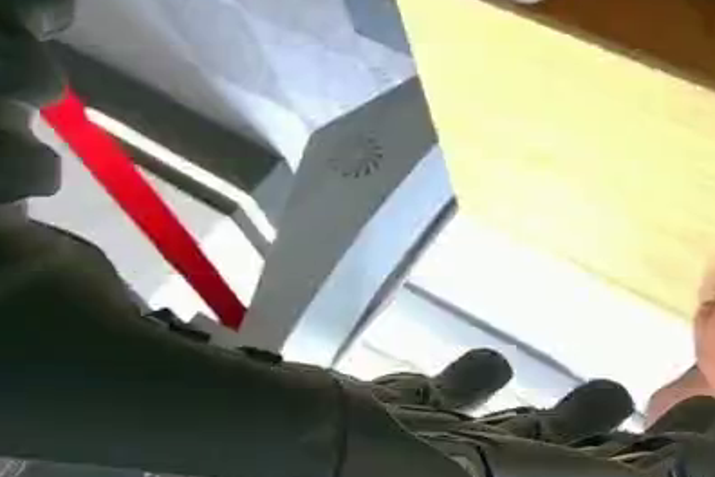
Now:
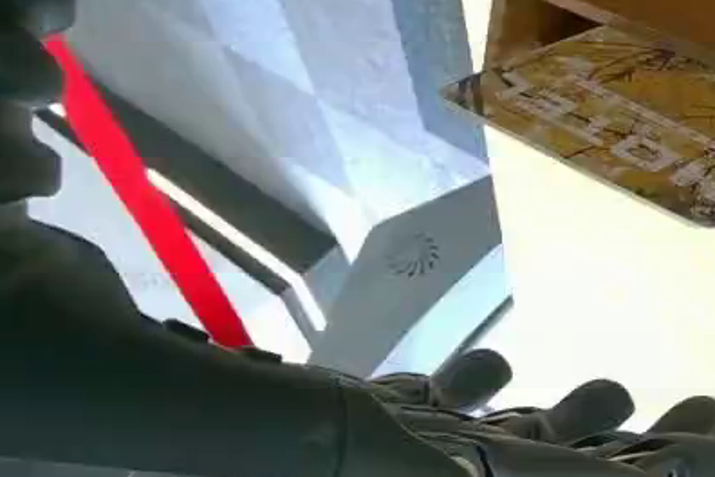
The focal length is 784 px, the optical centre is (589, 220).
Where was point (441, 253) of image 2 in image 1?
[384, 153]
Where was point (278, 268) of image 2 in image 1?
[226, 190]
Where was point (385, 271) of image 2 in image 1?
[330, 176]
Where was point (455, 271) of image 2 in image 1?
[401, 170]
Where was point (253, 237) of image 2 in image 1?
[198, 162]
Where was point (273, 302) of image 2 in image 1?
[224, 223]
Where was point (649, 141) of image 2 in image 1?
out of view
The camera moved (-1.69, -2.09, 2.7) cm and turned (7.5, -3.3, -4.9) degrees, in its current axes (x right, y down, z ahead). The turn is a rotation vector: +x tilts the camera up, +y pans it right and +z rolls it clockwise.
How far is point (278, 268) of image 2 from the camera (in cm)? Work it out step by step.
Match in image 1: (226, 190)
Lens distortion: small
Corrected for the turn = (226, 190) rotated by (-7.5, 3.3, 4.9) degrees = (279, 264)
Parallax in y = 264 − 268 = -4 px, too small to triangulate
Estimated depth ≈ 328.8 cm
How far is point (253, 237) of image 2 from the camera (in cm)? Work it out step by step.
Match in image 1: (198, 162)
Lens distortion: small
Corrected for the turn = (198, 162) rotated by (-7.5, 3.3, 4.9) degrees = (256, 235)
Parallax in x = 256 − 253 = 3 px, too small to triangulate
Estimated depth ≈ 338.3 cm
